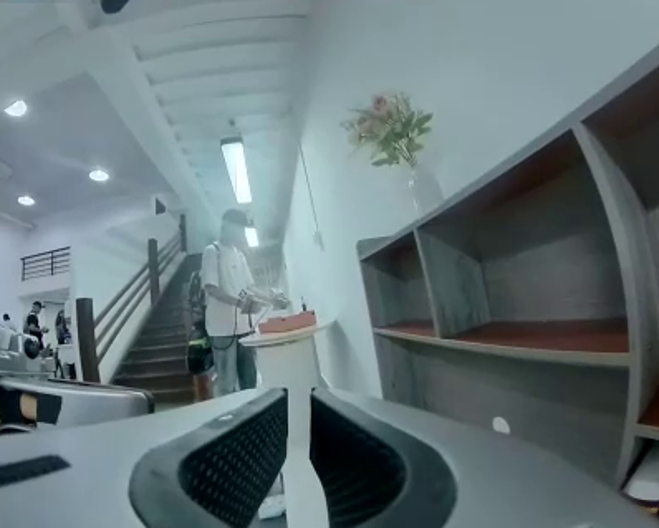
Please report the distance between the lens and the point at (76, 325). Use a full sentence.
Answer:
In this image, the depth of the point at (76, 325) is roughly 2.03 metres.
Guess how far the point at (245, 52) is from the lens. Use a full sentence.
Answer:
The distance from the camera to the point at (245, 52) is 1.40 metres.
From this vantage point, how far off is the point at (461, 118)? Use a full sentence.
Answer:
The point at (461, 118) lies at roughly 0.45 metres from the camera.
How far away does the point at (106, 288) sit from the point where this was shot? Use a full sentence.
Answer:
From the viewpoint of this photo, the point at (106, 288) is 2.81 metres away.
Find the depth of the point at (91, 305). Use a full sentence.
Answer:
Seen from the camera, the point at (91, 305) lies at a depth of 2.20 metres.
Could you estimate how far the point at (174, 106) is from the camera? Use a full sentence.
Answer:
The point at (174, 106) lies at roughly 1.66 metres from the camera.
